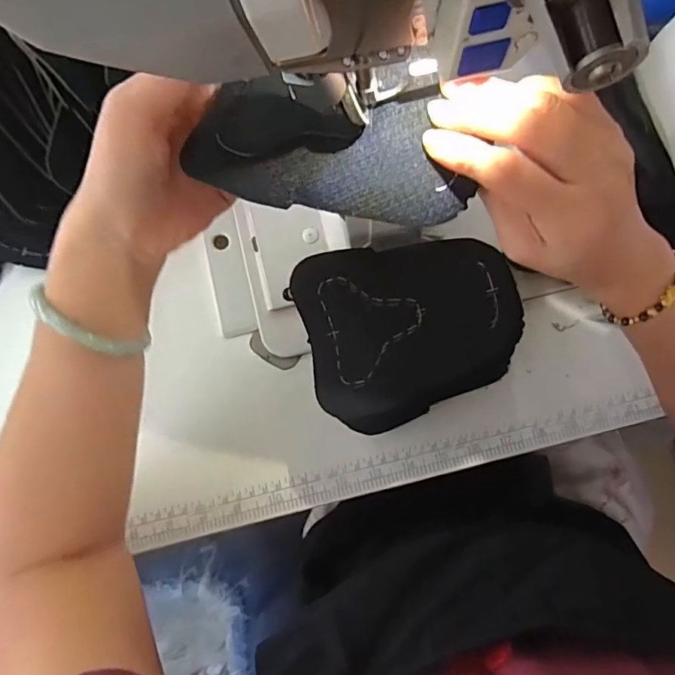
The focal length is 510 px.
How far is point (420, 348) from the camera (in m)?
0.315
